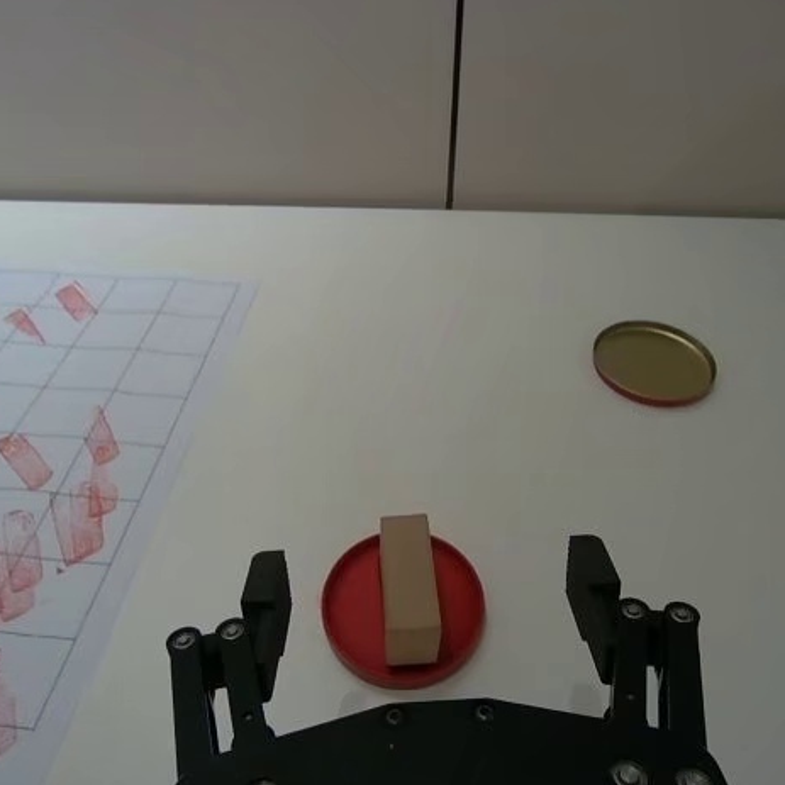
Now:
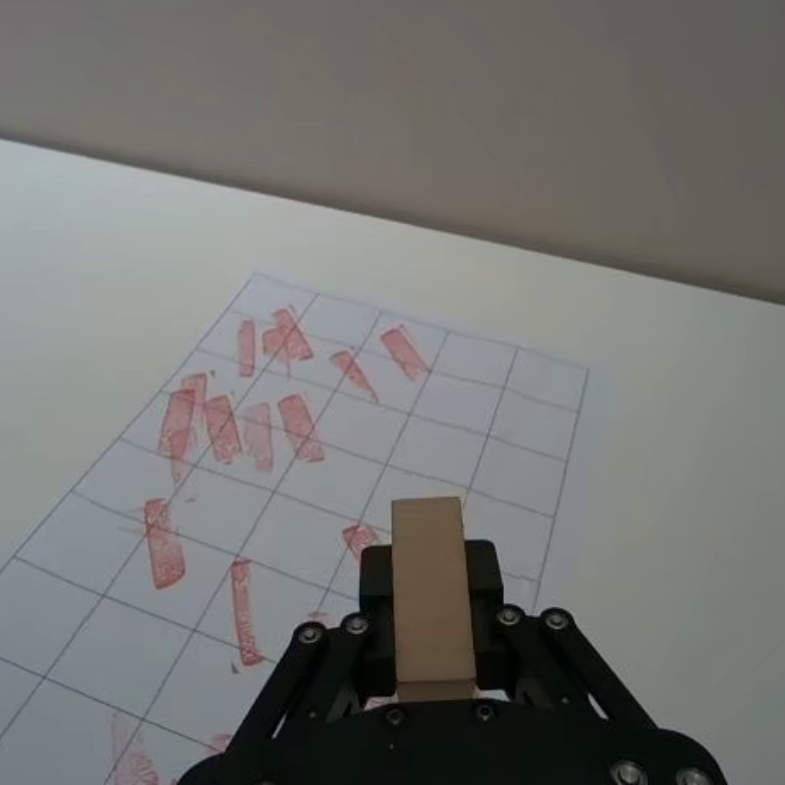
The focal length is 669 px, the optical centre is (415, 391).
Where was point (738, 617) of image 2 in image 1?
[335, 441]
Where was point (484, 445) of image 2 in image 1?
[133, 357]
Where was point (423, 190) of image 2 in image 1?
[103, 174]
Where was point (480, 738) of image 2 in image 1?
on the gripper
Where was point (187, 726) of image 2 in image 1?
out of view
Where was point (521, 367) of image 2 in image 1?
[176, 294]
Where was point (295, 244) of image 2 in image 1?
out of view
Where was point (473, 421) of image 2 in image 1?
[127, 341]
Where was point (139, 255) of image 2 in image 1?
out of view
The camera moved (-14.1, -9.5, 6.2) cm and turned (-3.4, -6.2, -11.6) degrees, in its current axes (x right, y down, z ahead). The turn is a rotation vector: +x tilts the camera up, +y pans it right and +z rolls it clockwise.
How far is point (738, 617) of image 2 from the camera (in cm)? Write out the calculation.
Match in image 1: (335, 441)
Lens distortion: small
Corrected for the turn = (335, 441) rotated by (3.4, 6.2, 11.6) degrees = (403, 392)
Shift in x = 403 − 738 = -335 px
Pixels from centre = 403 − 415 = -12 px
Depth = (focal length × move right − pixels from centre × move ahead) / shift = (669 × (-14.1) − (-12) × 6.2) / (-335) = (-9432.9 − (-74.4)) / (-335) = -9358.5 / (-335) = 27.9 cm
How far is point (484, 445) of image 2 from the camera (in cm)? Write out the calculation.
Match in image 1: (133, 357)
Lens distortion: small
Corrected for the turn = (133, 357) rotated by (3.4, 6.2, 11.6) degrees = (229, 272)
Shift in x = 229 − 484 = -255 px
Pixels from centre = 229 − 415 = -186 px
Depth = (focal length × move right − pixels from centre × move ahead) / shift = (669 × (-14.1) − (-186) × 6.2) / (-255) = (-9432.9 − (-1153.2)) / (-255) = -8279.7 / (-255) = 32.5 cm
